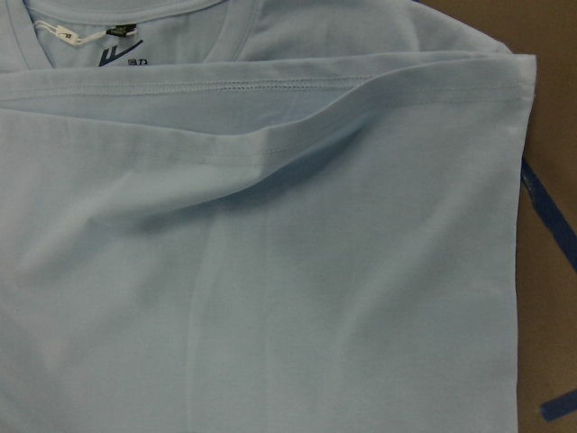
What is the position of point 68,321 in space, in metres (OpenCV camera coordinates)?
(-0.163, 0.078, 0.306)

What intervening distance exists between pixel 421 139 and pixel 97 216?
0.22m

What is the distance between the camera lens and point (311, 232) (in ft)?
0.85

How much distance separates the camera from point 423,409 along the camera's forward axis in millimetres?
248

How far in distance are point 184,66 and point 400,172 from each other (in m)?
0.16

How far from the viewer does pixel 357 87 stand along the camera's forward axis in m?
0.25

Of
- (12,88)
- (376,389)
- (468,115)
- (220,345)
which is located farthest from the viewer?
(12,88)

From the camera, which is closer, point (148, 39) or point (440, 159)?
point (440, 159)

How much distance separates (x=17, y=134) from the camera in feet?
1.01

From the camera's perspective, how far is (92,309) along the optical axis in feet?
0.98

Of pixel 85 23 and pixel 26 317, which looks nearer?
pixel 85 23

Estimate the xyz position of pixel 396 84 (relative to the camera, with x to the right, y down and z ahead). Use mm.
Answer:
(62, -76, 243)

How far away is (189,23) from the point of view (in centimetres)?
27.3

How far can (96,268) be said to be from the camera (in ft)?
0.98

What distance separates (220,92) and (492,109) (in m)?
0.16

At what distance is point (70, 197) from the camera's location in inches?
11.82

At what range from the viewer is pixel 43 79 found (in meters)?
0.30

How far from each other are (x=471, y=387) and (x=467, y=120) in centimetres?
15.3

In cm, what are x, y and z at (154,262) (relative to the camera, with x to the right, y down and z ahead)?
(-9.3, 3.3, 28.6)

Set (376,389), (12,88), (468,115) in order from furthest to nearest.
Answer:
1. (12,88)
2. (376,389)
3. (468,115)

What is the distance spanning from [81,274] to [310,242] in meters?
0.17

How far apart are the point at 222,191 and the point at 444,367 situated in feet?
0.57

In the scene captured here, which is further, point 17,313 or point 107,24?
point 17,313
